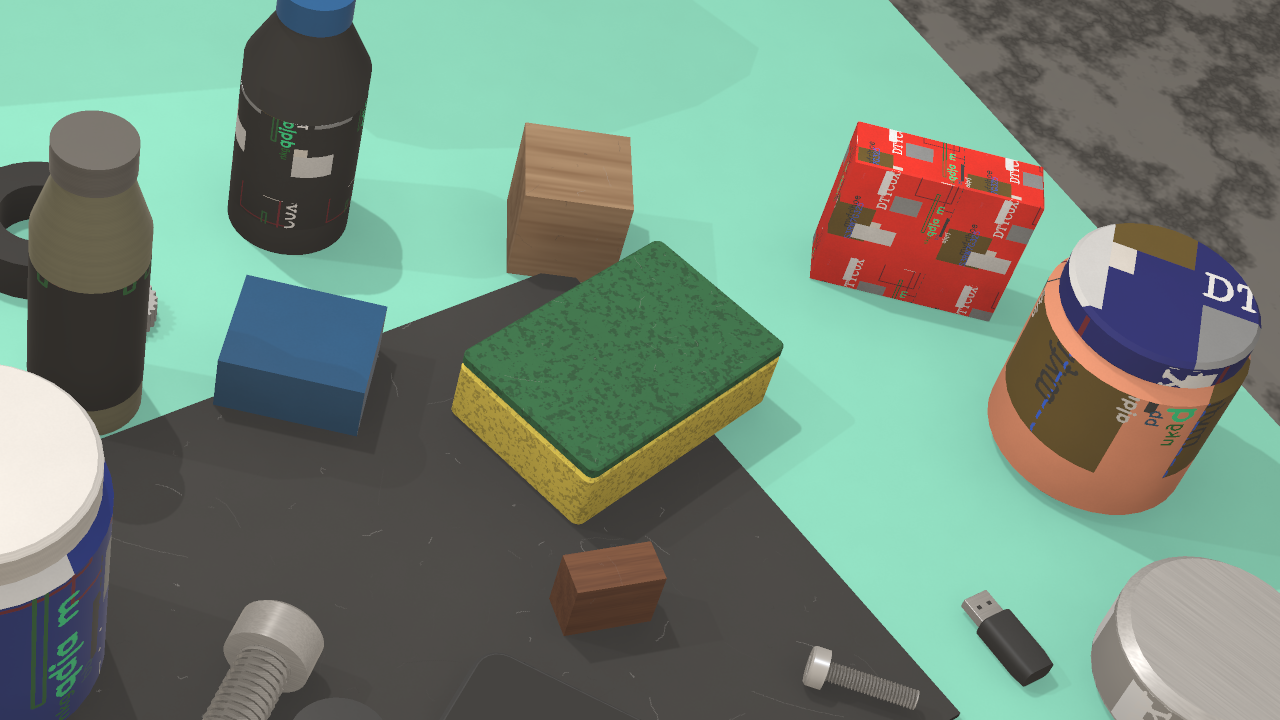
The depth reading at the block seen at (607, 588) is 76.2 centimetres.
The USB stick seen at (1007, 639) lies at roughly 81.2 centimetres from the camera.
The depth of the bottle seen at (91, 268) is 72.9 centimetres.
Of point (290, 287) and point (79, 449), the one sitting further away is point (290, 287).
